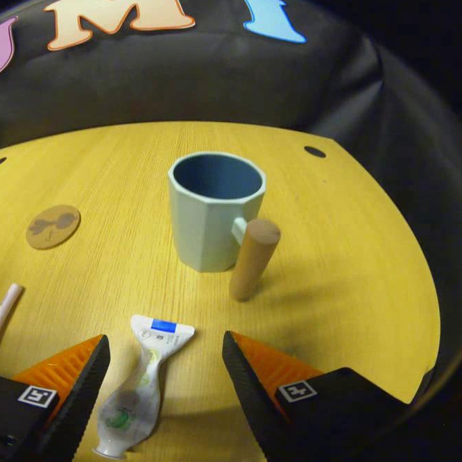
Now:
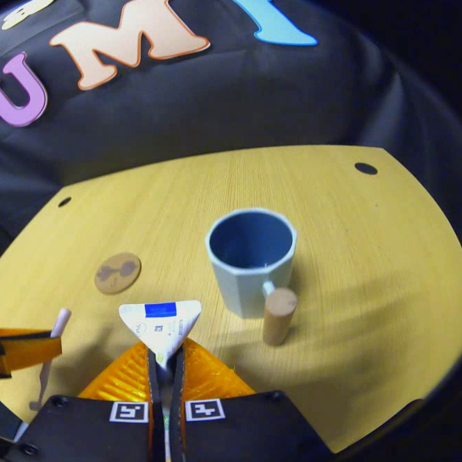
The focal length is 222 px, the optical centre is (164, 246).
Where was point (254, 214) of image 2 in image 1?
[219, 156]
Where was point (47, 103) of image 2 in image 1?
[9, 62]
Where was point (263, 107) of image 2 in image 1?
[224, 85]
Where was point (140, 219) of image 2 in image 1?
[80, 175]
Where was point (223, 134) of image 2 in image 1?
[177, 104]
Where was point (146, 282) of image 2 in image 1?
[86, 235]
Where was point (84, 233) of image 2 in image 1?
[18, 190]
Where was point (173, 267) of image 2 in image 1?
[116, 220]
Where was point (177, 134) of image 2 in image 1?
[131, 99]
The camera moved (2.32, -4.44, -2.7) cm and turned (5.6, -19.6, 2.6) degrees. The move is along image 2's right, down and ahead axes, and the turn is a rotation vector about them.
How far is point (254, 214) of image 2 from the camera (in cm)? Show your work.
In image 1: (219, 156)
Lens distortion: too large to triangulate
Estimated depth ≈ 19.3 cm
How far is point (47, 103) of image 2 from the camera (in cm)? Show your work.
In image 1: (9, 62)
Lens distortion: too large to triangulate
Estimated depth ≈ 45.1 cm
